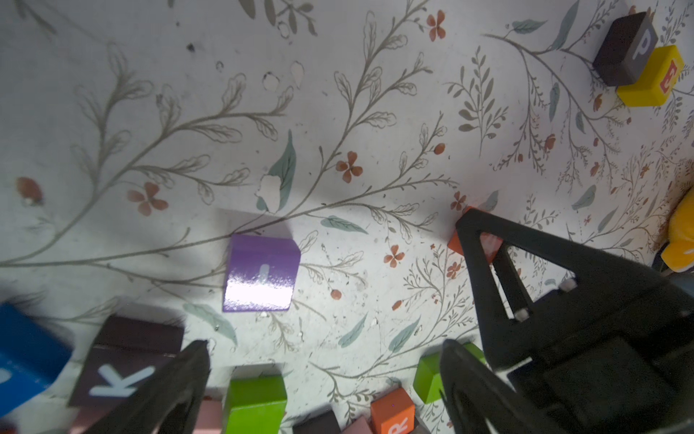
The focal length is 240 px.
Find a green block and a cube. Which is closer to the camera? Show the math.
Green block: pixel (256, 396), depth: about 12.8 cm
Cube: pixel (394, 409), depth: about 17.9 cm
Compare the depths: 12.8 < 17.9
Closer to the camera: green block
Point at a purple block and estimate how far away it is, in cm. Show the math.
Location: (264, 258)
Endpoints: (227, 272), (295, 278)
Size in the image = sqrt((295 - 227)^2 + (278 - 272)^2) = 68 px
Real size: about 2.9 cm
Distance from the camera = focal length * real size / size in the image = 240 * 2.9 / 68 = 10.2 cm
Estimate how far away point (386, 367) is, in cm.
18.1
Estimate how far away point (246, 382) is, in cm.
13.3
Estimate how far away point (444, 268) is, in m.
0.174
